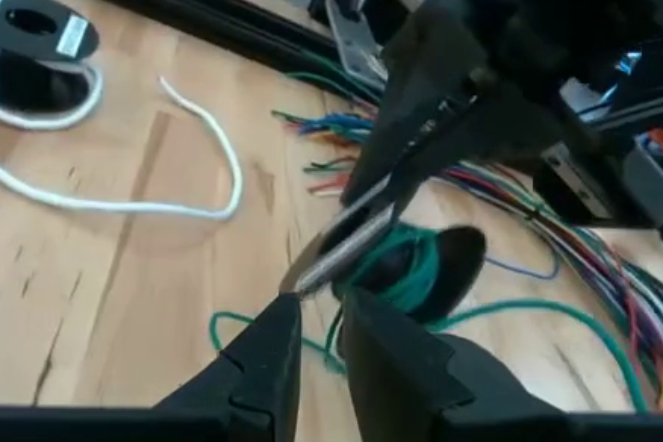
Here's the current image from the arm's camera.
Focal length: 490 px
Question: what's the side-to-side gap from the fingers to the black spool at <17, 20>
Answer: Left 0.152 metres.

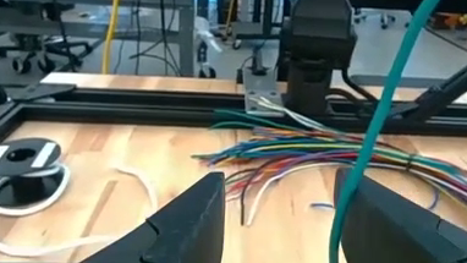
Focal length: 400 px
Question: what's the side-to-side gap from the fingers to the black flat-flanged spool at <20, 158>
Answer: Left 0.226 metres.

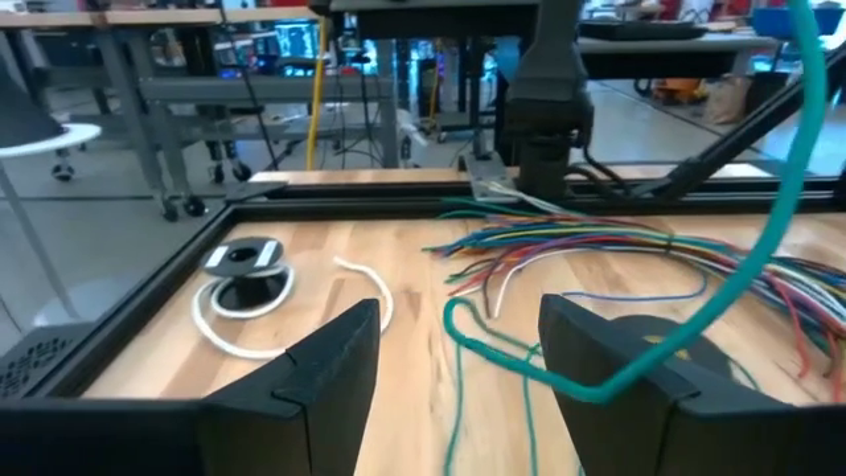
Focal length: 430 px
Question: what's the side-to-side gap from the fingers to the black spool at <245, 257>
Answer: Left 0.170 metres.

